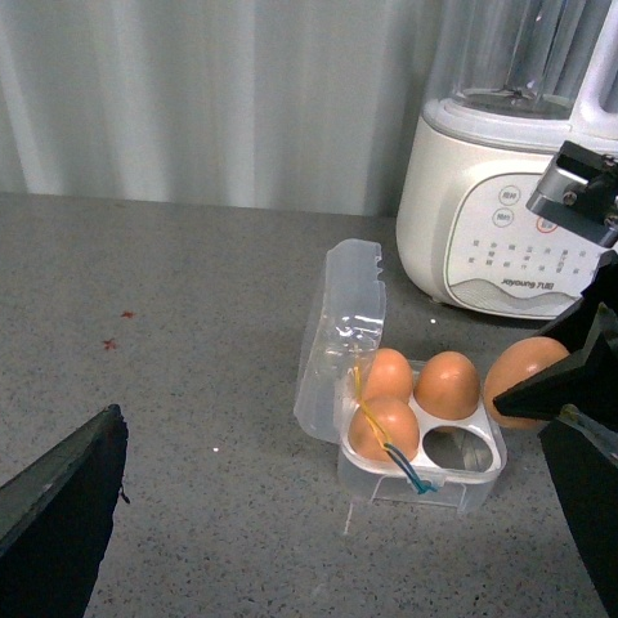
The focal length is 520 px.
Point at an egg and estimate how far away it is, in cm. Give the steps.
Pixel: (448, 386)
Edges: (447, 352), (447, 419)
Apparent size = 419 - 352 = 67 px
Real size: about 4.4 cm
Depth = focal length * real size / apparent size = 520 * 4.4 / 67 = 34.1 cm
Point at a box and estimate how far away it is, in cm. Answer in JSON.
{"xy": [462, 453], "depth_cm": 31.4}
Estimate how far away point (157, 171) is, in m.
0.699
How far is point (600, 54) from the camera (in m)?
0.411
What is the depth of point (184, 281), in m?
0.539
